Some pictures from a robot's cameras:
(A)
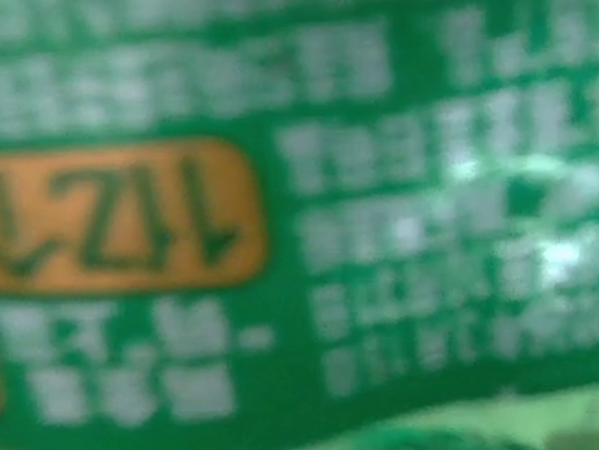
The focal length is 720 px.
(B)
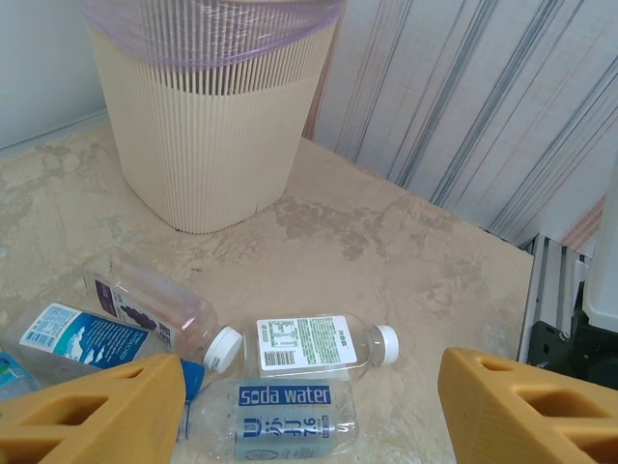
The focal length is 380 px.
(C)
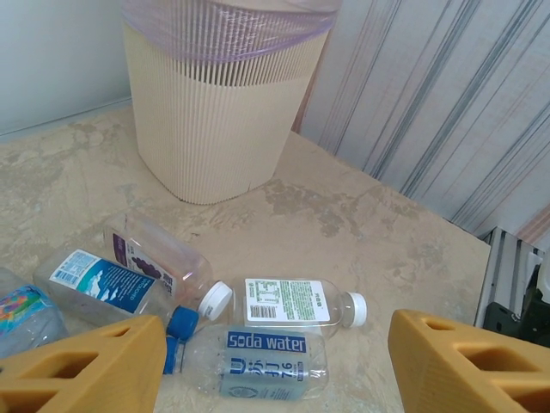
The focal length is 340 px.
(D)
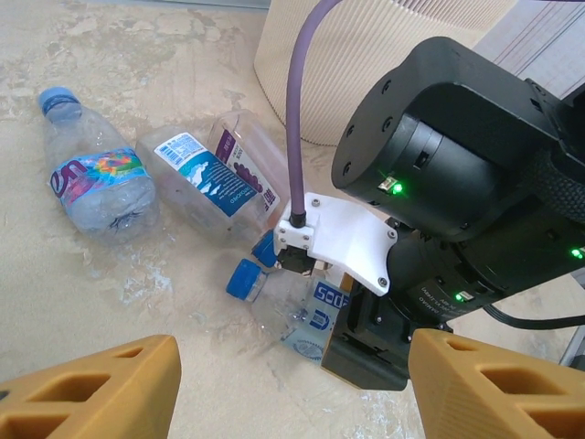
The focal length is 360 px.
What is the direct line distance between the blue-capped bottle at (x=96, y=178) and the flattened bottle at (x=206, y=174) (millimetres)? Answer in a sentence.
My estimate is 85 mm.
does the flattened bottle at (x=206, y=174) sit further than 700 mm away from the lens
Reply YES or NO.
NO
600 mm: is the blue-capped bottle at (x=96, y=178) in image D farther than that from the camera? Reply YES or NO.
NO
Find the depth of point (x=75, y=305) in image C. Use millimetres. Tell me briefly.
About 326 mm.
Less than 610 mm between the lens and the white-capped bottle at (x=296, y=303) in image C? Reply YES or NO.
YES
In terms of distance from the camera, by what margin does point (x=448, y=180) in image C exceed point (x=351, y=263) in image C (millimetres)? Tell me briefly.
169 mm more distance.
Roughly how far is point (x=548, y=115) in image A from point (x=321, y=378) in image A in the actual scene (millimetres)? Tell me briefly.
roughly 21 mm
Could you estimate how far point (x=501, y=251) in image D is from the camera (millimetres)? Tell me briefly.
About 158 mm.
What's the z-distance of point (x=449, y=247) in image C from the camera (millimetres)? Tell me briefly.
Looks like 571 mm.
